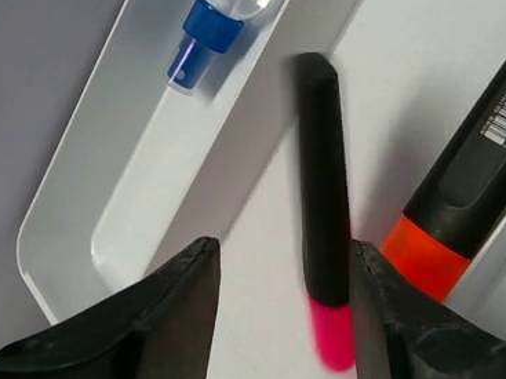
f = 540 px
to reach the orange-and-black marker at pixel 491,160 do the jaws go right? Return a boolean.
True

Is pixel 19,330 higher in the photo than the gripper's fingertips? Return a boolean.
False

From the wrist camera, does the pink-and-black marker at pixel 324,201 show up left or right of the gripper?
right

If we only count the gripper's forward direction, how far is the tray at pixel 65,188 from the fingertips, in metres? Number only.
0.087

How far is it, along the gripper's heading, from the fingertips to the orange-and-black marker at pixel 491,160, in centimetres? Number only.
2.9

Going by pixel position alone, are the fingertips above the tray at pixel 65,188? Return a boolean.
False

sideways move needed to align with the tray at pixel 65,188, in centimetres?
left by 11.2

